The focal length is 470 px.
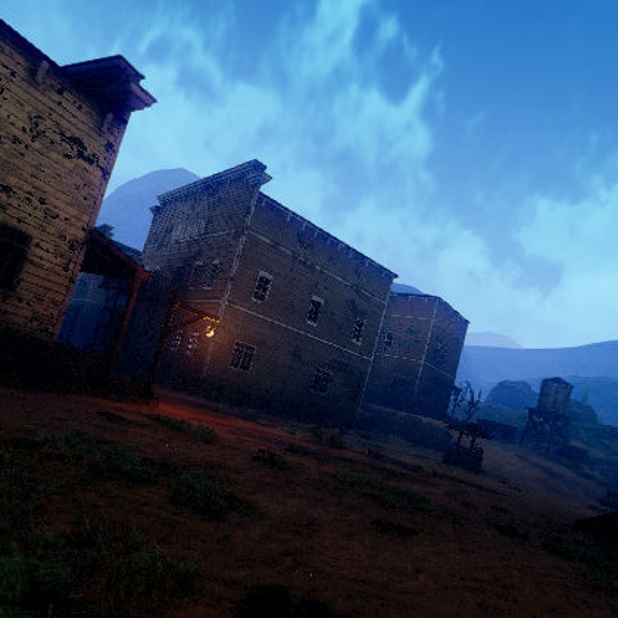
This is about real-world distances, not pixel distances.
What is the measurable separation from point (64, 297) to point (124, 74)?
6.48m

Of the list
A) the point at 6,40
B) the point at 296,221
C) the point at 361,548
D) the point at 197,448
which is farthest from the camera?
the point at 296,221

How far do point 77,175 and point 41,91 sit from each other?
188cm

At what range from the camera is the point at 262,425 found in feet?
53.8

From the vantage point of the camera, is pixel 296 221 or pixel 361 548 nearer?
pixel 361 548

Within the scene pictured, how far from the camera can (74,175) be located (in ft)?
39.7

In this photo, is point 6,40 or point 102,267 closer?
point 6,40

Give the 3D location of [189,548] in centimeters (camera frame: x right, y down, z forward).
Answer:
(-93, 186, 349)

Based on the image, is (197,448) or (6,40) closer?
(197,448)

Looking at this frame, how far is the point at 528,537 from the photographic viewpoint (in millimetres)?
7613

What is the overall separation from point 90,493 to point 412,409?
40630 millimetres

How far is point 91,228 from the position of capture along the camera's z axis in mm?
12631

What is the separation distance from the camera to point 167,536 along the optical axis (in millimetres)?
3643

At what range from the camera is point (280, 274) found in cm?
2665

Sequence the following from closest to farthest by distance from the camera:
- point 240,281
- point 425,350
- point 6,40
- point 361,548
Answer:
point 361,548 → point 6,40 → point 240,281 → point 425,350

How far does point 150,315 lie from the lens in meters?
30.9

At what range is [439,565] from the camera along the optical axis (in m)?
4.70

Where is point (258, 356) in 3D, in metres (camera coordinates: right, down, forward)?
(-2.82, 2.72, 25.80)

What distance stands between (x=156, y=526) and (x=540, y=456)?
4135 cm

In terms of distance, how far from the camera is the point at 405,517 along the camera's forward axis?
697 cm

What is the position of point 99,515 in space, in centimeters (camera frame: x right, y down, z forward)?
(-170, 168, 368)

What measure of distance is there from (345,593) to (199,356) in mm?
21868

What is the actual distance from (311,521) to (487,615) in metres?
2.20
